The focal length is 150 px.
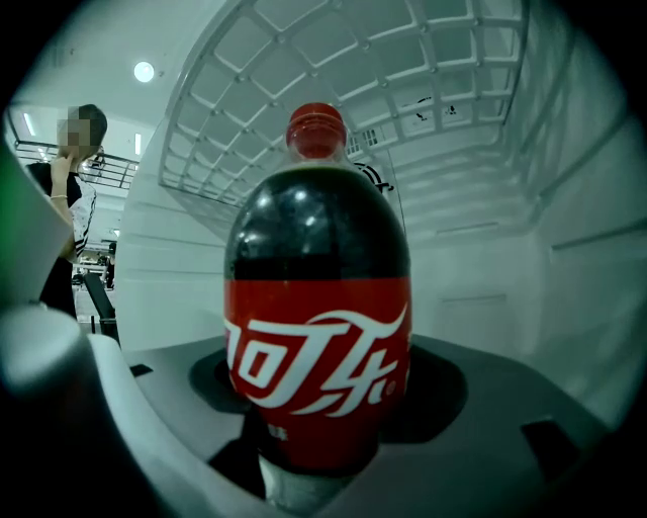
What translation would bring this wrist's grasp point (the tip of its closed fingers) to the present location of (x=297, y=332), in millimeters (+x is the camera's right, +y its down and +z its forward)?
(-1, -30, -64)

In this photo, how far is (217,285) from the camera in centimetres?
19.7

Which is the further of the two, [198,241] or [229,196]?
[229,196]

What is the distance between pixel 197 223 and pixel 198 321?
0.138 meters

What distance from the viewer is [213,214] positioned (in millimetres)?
197

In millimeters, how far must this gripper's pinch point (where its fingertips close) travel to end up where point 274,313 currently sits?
73

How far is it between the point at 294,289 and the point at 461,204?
0.498 feet

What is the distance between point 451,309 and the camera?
0.325ft

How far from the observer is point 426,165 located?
0.405 ft

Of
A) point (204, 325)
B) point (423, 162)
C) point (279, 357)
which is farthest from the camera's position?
point (204, 325)

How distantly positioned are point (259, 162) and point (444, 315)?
0.233m

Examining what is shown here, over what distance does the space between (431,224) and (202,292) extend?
28.3 centimetres

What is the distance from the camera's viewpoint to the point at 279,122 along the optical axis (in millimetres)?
184

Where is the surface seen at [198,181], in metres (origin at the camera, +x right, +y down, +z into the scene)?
(-0.167, -0.099, 0.158)

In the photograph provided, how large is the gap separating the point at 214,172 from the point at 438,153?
24.9 cm

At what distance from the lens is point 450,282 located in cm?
10.2

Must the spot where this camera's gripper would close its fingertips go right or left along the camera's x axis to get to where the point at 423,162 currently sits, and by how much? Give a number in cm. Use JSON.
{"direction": "right", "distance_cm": 10.7}

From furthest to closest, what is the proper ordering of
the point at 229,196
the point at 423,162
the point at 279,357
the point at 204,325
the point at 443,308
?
the point at 229,196
the point at 204,325
the point at 423,162
the point at 443,308
the point at 279,357

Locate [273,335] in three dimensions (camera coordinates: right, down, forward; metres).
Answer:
(-0.016, 0.025, 0.043)

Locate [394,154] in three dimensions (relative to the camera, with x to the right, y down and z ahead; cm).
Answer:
(7.6, -10.9, 13.8)

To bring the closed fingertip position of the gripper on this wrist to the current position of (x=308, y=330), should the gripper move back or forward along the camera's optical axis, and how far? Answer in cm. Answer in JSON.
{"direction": "back", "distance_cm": 6.4}

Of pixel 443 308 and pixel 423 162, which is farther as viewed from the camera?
pixel 423 162

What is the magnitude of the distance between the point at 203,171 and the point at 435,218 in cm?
30.2

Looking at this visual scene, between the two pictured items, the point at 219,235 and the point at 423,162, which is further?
the point at 219,235

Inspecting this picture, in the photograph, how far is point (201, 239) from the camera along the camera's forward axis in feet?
0.597

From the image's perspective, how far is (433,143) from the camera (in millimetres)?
115

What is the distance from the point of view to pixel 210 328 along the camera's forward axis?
7.10 inches
